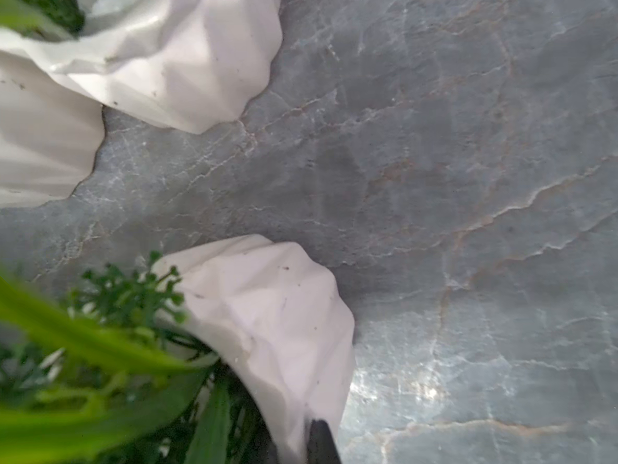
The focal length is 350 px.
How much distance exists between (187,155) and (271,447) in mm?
136

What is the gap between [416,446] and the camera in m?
0.17

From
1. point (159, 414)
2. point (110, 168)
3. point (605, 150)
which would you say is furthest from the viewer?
point (110, 168)

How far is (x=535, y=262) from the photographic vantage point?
0.527ft

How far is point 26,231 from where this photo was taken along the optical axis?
0.617ft

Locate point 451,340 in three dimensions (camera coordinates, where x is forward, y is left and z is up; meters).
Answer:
(0.166, -0.066, -0.047)

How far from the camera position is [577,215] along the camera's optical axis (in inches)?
6.22

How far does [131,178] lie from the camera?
179 mm

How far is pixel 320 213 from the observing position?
0.17m

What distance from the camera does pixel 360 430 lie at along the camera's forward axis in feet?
0.57

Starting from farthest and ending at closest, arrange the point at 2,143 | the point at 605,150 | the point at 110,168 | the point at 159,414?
the point at 110,168
the point at 605,150
the point at 2,143
the point at 159,414

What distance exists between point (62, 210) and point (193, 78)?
0.401 ft

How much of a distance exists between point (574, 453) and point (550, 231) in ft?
0.31

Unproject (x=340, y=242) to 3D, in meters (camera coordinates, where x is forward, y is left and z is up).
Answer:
(0.169, -0.015, -0.005)

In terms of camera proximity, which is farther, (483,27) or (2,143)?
(483,27)

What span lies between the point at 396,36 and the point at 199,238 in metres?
0.13

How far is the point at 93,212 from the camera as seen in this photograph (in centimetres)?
18.3

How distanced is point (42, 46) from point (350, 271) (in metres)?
0.14

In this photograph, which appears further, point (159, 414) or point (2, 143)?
point (2, 143)

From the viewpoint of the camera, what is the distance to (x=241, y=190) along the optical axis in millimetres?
173

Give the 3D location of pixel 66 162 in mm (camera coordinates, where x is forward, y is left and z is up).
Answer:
(161, 116, 31)

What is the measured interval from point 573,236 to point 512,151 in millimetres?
43

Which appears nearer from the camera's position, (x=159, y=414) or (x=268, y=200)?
(x=159, y=414)
